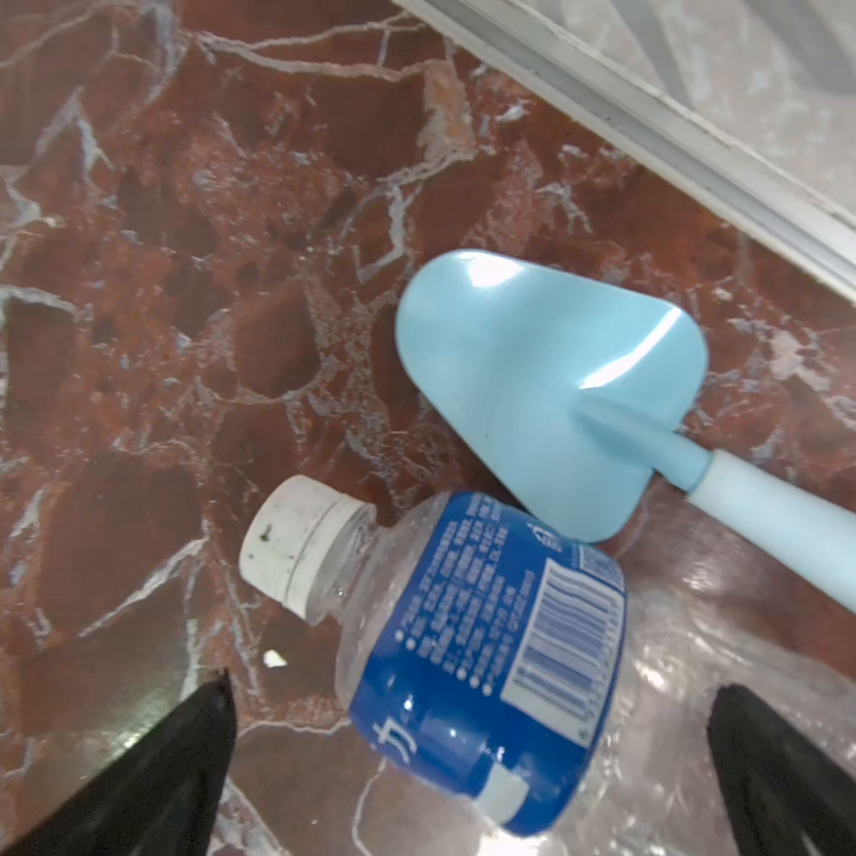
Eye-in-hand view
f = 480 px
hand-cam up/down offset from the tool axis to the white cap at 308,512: Up by 1.7cm.
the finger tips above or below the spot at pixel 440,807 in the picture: Above.
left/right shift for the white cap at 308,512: Left by 3.7cm.
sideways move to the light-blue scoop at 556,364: Right by 3.0cm.
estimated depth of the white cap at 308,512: 12.0cm.
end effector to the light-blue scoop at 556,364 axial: 7.7cm.
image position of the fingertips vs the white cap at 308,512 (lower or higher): Lower.
